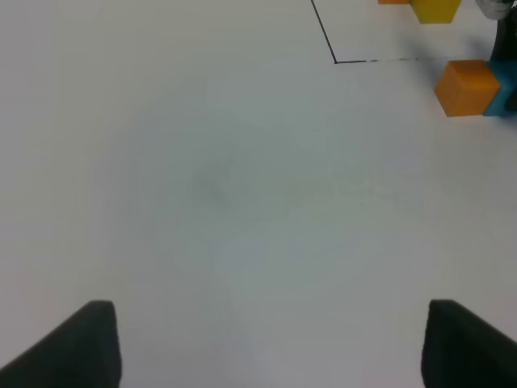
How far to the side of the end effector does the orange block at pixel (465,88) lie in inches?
7.5 right
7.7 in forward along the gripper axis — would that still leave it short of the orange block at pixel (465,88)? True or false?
True.
